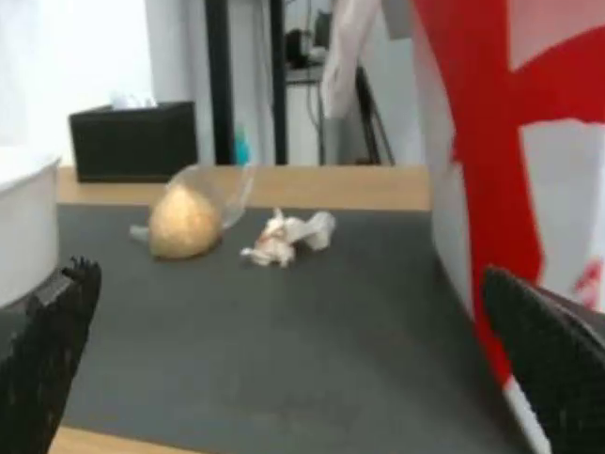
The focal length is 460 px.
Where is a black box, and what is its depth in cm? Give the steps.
Position in the image: (132, 144)
Endpoints: (74, 147), (196, 140)
Apparent span = √((196 − 74)² + (147 − 140)²) = 122 px
Real span ≈ 22.4 cm
Distance from the camera = focal length × real span ÷ apparent span = 460 × 22.4 ÷ 122 = 84.5 cm
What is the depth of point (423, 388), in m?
0.31
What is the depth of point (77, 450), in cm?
28.7
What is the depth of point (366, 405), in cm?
30.0
